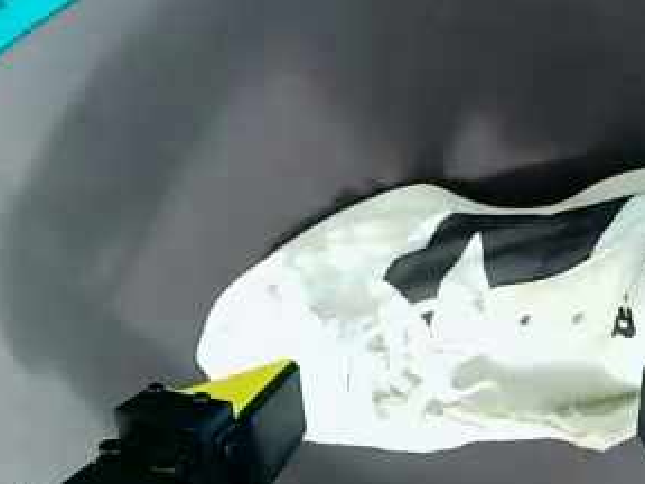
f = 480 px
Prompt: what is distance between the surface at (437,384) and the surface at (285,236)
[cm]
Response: It comes to 12.0 cm.

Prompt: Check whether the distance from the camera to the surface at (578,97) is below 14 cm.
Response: Nope

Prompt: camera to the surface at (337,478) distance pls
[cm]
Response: 27.5 cm, roughly.

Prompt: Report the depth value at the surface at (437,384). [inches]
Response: 6.7 in or so.

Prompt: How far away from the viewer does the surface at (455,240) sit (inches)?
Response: Maybe 6.8 in.

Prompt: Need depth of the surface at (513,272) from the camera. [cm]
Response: Close to 15.5 cm.

